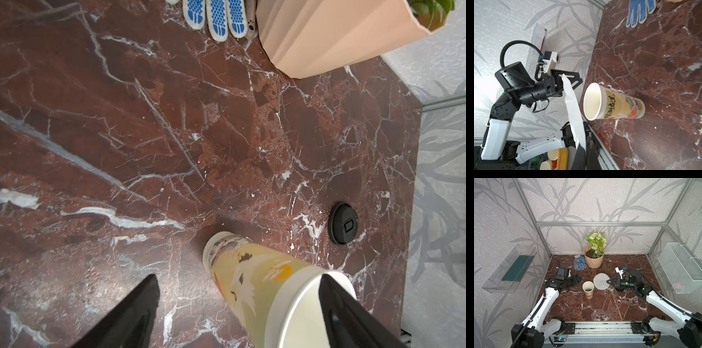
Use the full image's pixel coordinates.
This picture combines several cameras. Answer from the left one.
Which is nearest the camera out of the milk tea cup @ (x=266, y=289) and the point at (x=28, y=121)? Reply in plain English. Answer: Of the milk tea cup @ (x=266, y=289) and the point at (x=28, y=121), the shallower in depth is the milk tea cup @ (x=266, y=289).
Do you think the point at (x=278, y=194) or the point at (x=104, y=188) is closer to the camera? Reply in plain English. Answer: In the comparison between the point at (x=278, y=194) and the point at (x=104, y=188), the closer to the camera is the point at (x=104, y=188).
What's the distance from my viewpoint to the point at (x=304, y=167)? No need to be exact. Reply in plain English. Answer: In this image, the depth of the point at (x=304, y=167) is roughly 15 inches.
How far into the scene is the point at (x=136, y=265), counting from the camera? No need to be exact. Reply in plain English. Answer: The point at (x=136, y=265) lies at roughly 9 inches from the camera.
